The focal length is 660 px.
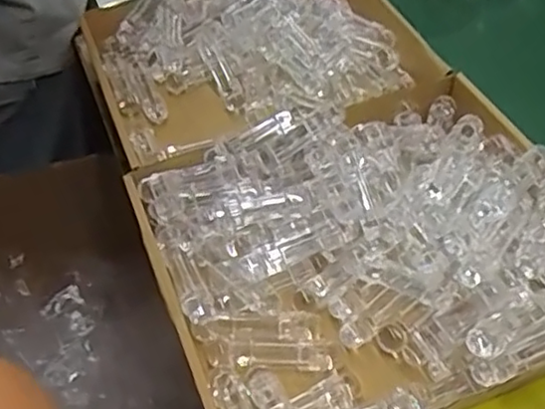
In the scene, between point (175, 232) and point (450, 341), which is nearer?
point (450, 341)

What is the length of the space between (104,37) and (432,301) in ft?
1.562

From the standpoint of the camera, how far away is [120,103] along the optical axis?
2.189 feet

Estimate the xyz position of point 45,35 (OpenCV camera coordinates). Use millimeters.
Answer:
(-260, -193, 768)

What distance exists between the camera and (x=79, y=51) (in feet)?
2.547

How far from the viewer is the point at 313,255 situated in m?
0.506

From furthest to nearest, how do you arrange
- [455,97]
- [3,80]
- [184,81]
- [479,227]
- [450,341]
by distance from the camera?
[3,80], [184,81], [455,97], [479,227], [450,341]

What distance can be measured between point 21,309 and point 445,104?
65.8cm

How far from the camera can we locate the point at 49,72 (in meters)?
0.792

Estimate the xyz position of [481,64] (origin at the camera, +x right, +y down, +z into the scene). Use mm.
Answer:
(260, -173, 821)

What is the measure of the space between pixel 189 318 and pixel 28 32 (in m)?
0.455

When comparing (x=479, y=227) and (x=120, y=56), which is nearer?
(x=479, y=227)

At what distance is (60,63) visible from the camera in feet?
2.602

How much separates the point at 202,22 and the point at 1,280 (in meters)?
0.467

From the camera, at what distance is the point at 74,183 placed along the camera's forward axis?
829mm

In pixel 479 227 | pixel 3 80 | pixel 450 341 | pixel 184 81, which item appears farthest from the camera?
pixel 3 80

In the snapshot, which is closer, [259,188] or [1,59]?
[259,188]

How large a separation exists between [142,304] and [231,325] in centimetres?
53.1

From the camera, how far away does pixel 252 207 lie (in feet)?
1.669

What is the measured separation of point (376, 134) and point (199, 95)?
232mm

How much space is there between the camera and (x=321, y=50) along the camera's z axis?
0.676 metres

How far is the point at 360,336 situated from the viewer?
18.58 inches

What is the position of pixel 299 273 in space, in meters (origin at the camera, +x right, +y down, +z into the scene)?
(0.021, 0.053, 0.504)
